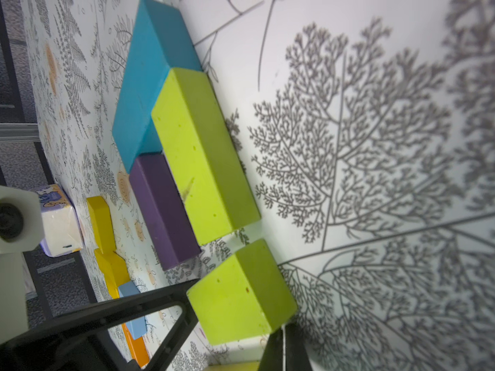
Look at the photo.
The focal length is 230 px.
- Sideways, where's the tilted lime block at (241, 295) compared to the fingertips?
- left: 0.015 meters
